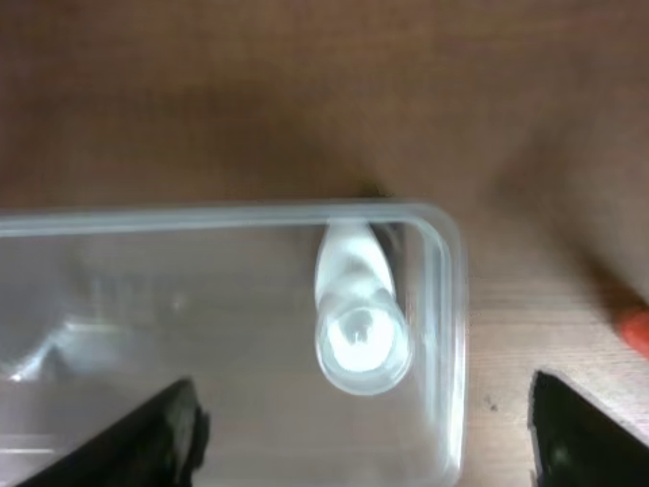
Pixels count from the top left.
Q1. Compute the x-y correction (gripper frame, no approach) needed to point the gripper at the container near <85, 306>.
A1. Move 18 centimetres left and 9 centimetres down.

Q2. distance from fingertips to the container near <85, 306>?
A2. Something like 26 centimetres.

